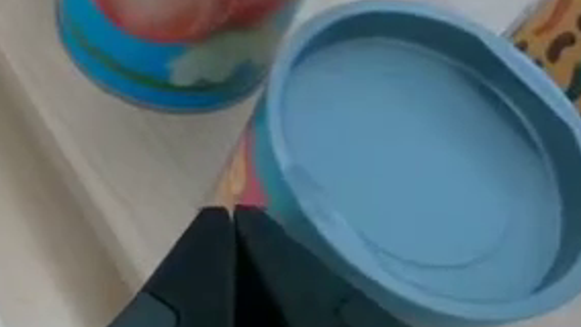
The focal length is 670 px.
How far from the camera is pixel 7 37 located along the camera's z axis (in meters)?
0.18

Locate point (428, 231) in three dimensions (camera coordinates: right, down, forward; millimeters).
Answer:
(23, 12, 123)

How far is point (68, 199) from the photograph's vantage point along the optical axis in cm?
20.9

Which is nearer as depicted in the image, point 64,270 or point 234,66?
point 234,66

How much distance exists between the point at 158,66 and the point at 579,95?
105 mm

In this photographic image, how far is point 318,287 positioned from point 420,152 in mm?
59

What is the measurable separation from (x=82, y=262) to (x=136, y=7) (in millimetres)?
92

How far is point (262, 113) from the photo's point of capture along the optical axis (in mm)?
121

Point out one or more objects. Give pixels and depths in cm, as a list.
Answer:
- shorter can (430, 170): 13.0 cm

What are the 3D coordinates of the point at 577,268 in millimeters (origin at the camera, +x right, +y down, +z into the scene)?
(47, 17, 123)

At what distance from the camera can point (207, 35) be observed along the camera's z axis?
15.3cm

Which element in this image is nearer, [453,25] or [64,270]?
[453,25]

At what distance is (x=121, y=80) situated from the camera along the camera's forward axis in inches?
6.70

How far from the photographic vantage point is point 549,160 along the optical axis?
0.457ft

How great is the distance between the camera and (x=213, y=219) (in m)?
0.10

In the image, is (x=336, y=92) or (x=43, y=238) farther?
(x=43, y=238)

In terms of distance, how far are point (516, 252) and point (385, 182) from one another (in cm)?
2.5

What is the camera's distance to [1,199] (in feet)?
0.66
